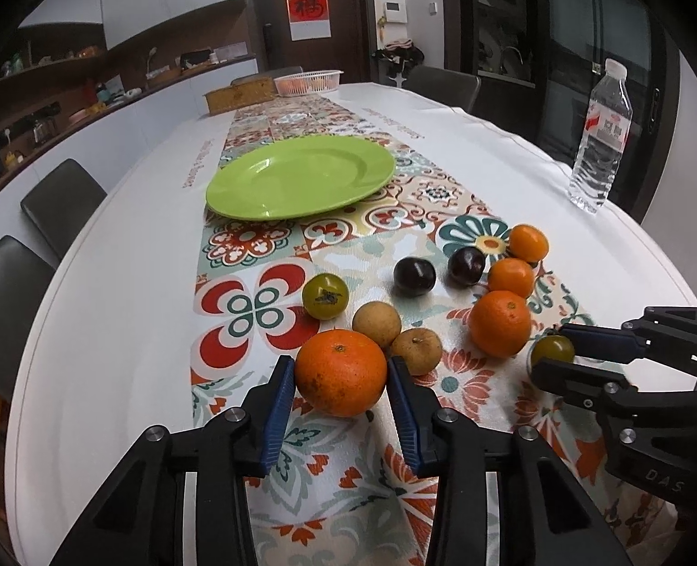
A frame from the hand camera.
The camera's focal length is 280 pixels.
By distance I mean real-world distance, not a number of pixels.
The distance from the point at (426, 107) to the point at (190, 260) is 67.6 cm.
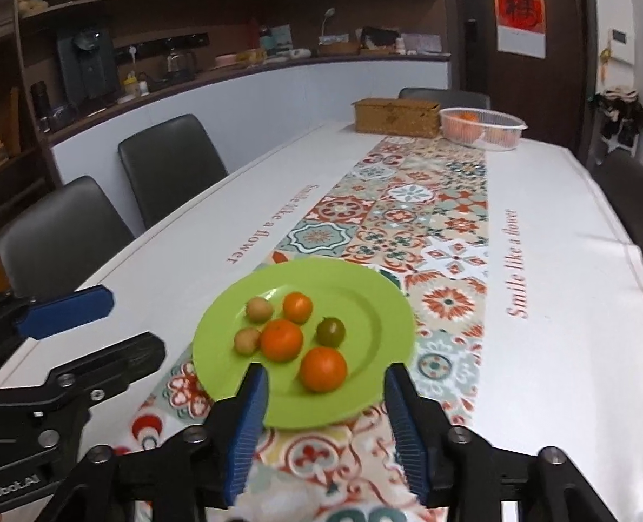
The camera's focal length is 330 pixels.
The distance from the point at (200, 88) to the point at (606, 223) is 141.8 cm.
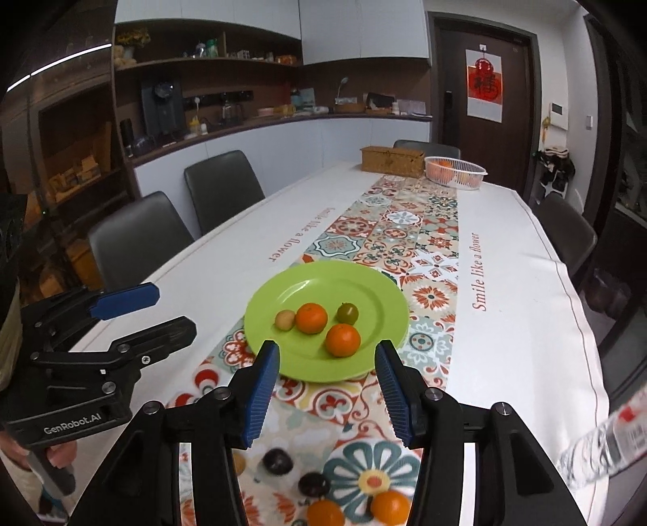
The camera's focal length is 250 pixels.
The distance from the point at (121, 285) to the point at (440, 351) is 92.4 cm.
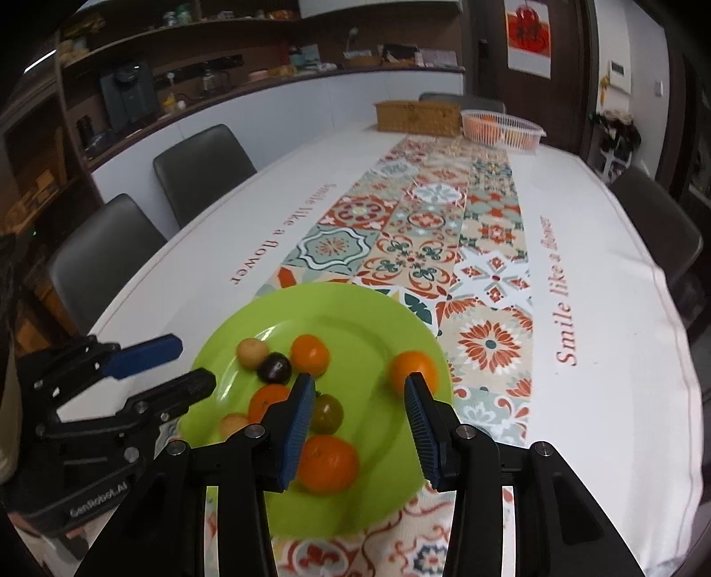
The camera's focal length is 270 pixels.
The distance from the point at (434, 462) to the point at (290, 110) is 162.5 cm.
